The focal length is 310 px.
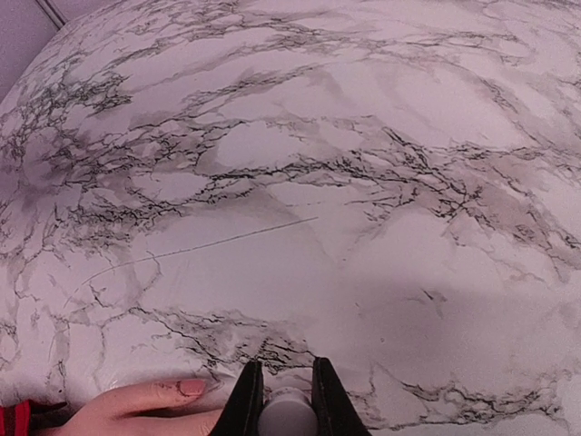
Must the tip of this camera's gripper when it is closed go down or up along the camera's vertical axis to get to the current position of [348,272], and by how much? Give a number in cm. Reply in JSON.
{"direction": "up", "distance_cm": 2.0}

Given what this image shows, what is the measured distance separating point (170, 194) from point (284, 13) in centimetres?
23.8

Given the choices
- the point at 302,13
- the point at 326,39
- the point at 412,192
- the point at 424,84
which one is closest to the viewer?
the point at 412,192

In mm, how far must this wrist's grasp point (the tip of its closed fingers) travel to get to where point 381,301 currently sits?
83

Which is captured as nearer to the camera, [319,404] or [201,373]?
[319,404]

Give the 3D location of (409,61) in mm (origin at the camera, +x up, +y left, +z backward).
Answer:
(129, -106, -226)

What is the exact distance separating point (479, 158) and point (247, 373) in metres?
0.190

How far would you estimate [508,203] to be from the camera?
0.161 metres

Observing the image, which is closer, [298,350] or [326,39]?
[298,350]

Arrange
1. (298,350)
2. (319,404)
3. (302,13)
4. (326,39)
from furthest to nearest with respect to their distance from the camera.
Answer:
(302,13), (326,39), (298,350), (319,404)

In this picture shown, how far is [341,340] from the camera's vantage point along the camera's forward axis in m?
0.154

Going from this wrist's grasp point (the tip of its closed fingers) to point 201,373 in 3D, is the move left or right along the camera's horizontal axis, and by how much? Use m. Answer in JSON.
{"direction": "left", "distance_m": 0.048}

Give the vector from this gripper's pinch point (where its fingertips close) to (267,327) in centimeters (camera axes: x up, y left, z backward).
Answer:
(-1.1, 1.0, -7.3)

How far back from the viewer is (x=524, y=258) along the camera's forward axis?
0.145 meters

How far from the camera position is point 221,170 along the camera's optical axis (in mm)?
220

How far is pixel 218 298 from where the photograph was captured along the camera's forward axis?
0.180 metres

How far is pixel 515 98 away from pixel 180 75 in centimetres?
31.0

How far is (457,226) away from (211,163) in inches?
6.81

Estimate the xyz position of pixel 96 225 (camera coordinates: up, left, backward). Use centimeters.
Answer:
(-0.9, 15.6, -23.0)

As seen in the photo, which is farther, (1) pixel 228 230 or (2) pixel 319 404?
(1) pixel 228 230

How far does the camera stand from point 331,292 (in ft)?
0.547

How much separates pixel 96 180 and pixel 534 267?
0.344 m

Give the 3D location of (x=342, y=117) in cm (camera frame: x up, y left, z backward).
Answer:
(7.0, -4.3, -21.6)

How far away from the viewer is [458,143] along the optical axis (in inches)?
7.31

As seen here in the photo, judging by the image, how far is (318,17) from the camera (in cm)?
28.0

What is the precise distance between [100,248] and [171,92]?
6.40 inches

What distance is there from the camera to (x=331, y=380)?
75 millimetres
